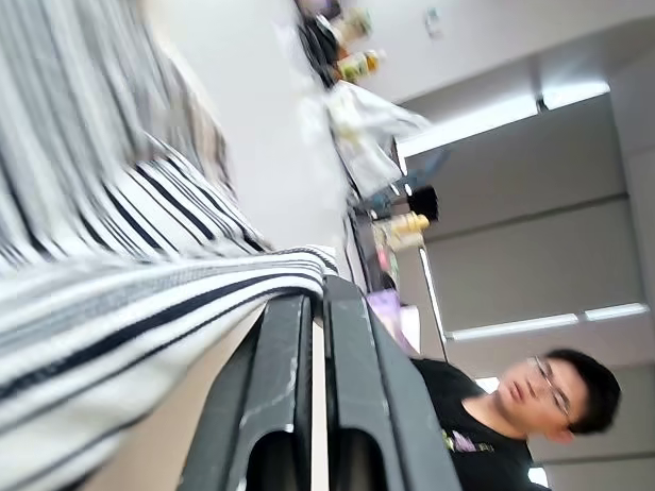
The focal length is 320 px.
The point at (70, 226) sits 109 mm from the camera.
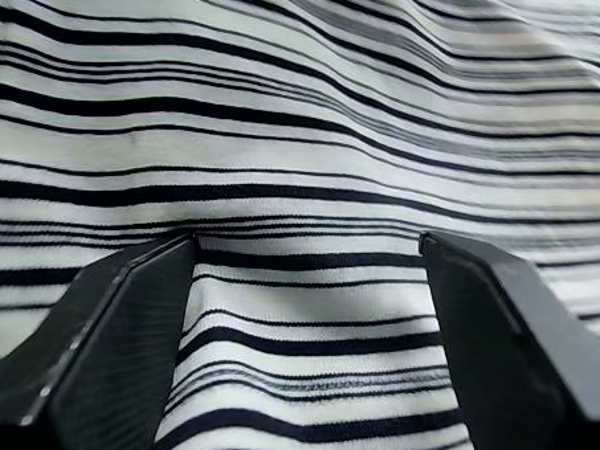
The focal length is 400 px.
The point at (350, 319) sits 100 mm from the camera.
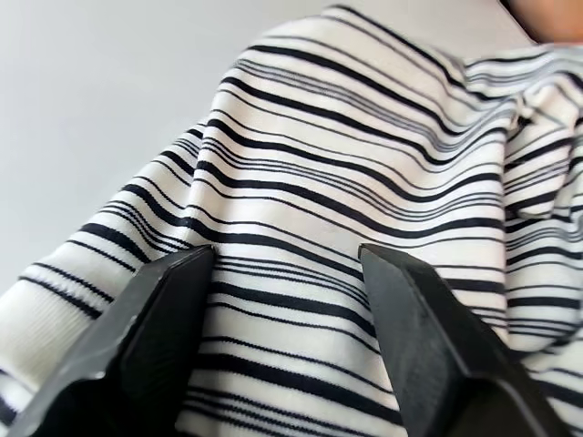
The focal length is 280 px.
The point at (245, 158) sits 111 mm from the camera.
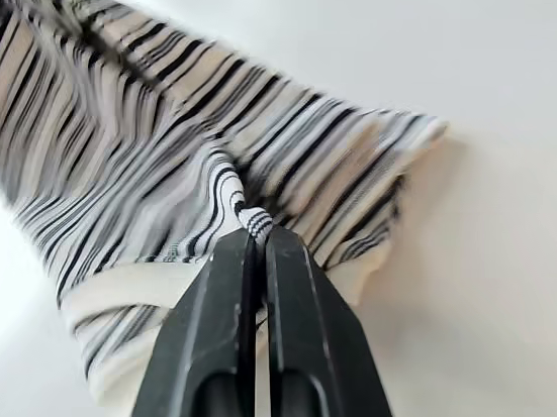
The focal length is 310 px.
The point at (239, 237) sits 84 mm from the camera.
